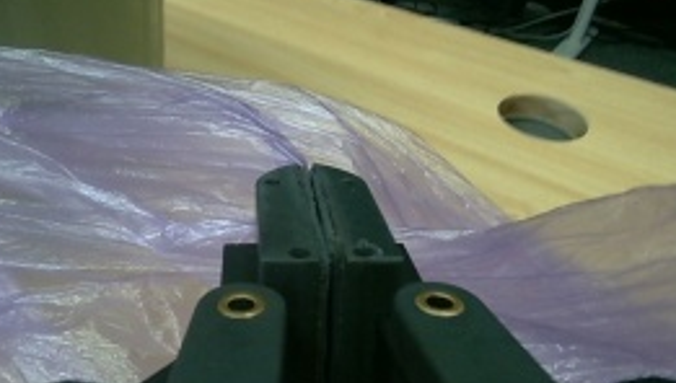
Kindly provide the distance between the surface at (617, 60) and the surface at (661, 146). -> The distance is about 1.658 m.
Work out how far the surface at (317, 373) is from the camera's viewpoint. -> It's roughly 0.081 m from the lens.
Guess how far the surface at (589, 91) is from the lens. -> 0.372 m.
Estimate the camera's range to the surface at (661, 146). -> 0.333 m.
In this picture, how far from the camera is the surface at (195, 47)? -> Its depth is about 0.376 m.
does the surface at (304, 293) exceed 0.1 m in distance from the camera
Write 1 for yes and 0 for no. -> 0
